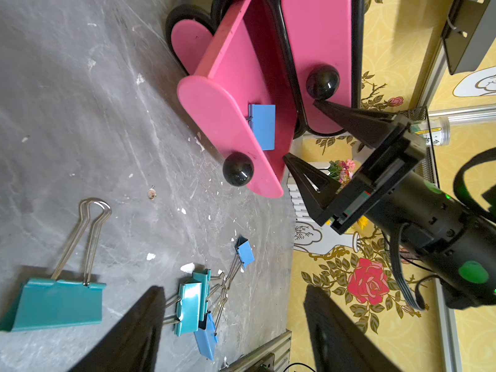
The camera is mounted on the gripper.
Prompt: The black knob at x=324, y=76 is how far from the camera in cm? A rough figure will do.
Response: 20

Prompt: check: width of the black knob at x=324, y=76 < 4 centimetres?
Response: Yep.

